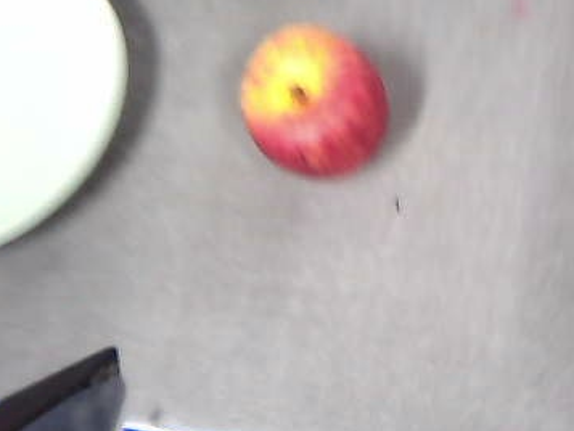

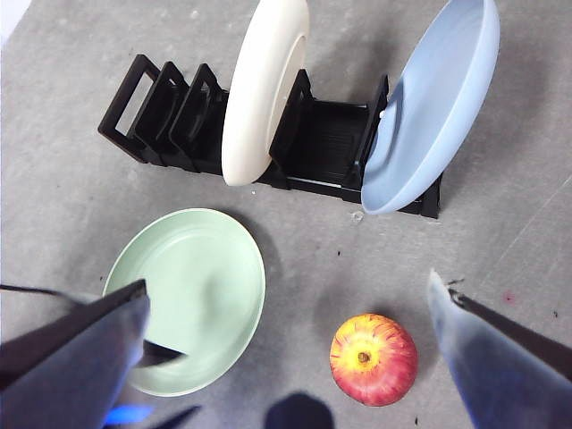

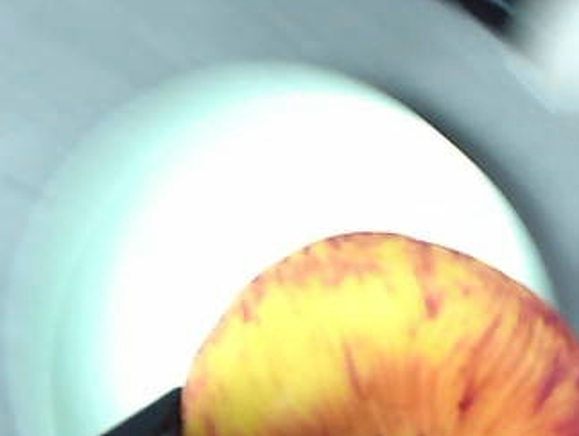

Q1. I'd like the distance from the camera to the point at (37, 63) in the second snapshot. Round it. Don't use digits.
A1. seventy-three centimetres

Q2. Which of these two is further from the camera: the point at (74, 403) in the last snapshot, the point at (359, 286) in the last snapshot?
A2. the point at (74, 403) in the last snapshot

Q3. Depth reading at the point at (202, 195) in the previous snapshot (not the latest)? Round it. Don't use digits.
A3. fifty-one centimetres

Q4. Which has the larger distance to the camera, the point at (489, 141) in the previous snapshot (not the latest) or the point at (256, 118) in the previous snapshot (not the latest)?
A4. the point at (489, 141) in the previous snapshot (not the latest)

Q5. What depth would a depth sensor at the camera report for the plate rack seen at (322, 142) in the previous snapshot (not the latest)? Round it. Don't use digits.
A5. forty-seven centimetres

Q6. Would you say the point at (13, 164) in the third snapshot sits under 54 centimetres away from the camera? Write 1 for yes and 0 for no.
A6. 1

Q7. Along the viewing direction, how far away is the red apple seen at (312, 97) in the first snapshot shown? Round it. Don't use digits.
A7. thirty-four centimetres

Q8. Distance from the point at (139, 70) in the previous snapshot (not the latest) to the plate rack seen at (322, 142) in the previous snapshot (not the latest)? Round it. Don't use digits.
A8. twenty-five centimetres

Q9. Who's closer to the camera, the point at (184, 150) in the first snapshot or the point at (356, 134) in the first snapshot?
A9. the point at (356, 134) in the first snapshot

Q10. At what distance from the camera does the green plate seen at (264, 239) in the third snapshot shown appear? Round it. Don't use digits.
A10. thirty-three centimetres

